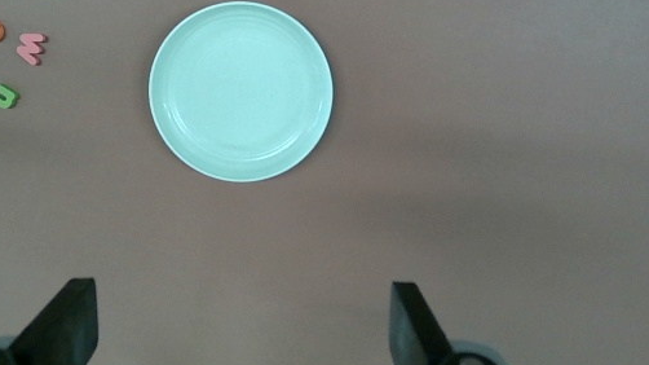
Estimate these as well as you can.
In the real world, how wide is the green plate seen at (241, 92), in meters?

It measures about 0.201 meters.

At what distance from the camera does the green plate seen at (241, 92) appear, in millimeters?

I'd say 563 millimeters.

